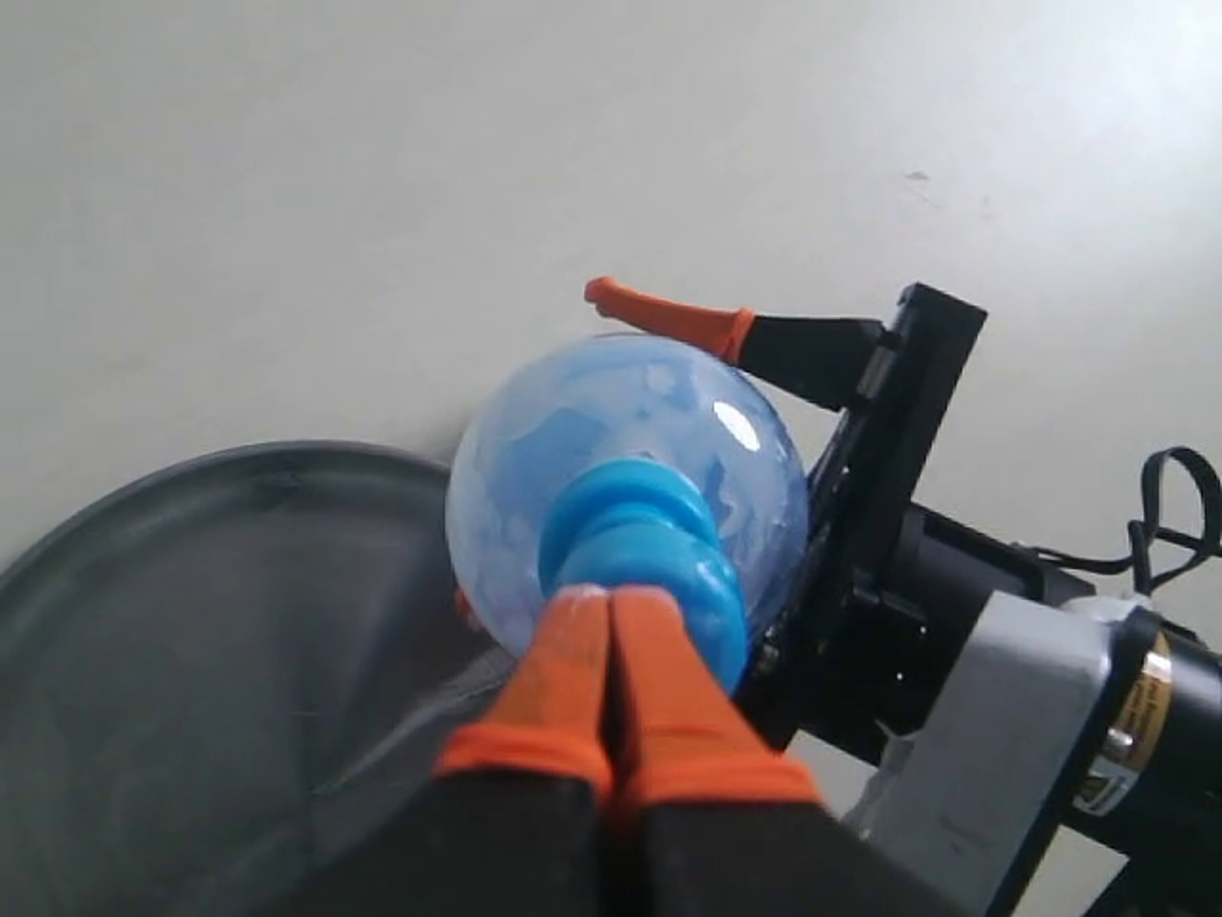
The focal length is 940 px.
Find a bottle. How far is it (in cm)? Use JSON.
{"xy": [655, 491], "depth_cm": 15.0}
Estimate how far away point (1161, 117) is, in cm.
51.4
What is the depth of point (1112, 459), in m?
0.46
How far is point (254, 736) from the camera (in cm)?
34.1
